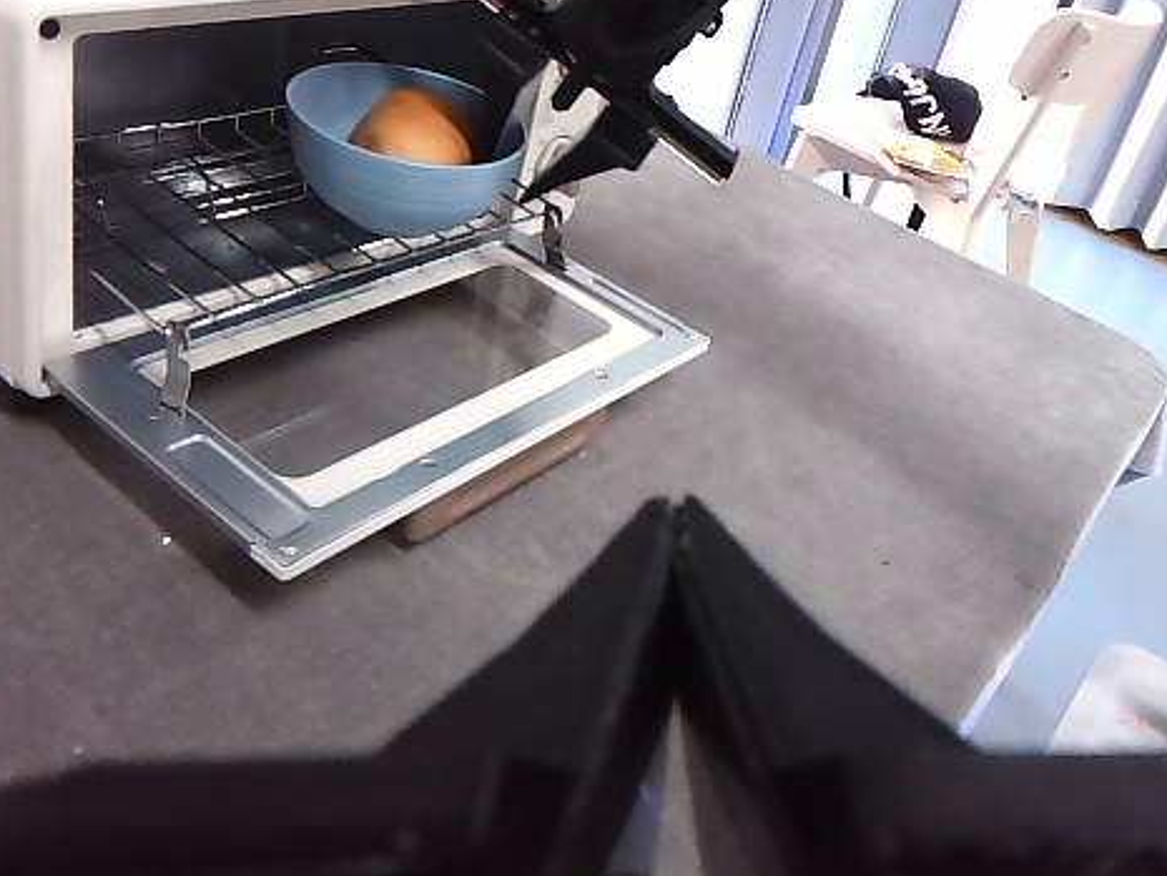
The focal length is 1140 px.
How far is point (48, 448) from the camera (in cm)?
50.1
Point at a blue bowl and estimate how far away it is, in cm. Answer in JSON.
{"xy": [392, 197], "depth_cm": 61.2}
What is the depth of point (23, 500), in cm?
47.2
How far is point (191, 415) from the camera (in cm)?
48.3
